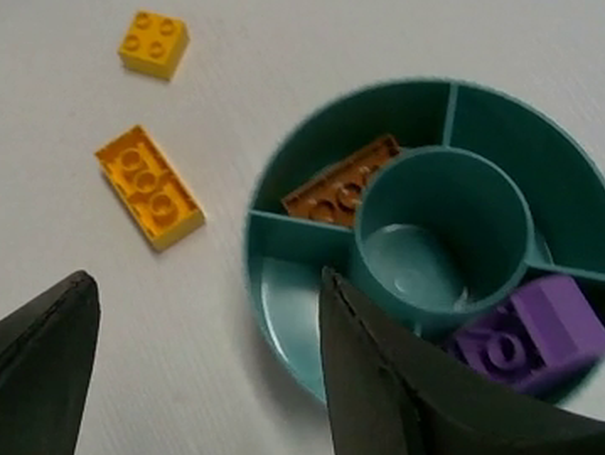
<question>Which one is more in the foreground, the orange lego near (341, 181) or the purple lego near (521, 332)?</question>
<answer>the purple lego</answer>
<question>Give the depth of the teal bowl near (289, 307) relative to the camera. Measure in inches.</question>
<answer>13.1 in</answer>
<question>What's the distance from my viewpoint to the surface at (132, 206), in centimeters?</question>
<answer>35.1 cm</answer>
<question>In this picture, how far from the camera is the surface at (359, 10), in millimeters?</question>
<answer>409 mm</answer>
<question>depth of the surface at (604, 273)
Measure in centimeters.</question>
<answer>26.4 cm</answer>
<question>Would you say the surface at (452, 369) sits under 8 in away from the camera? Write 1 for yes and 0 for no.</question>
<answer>1</answer>
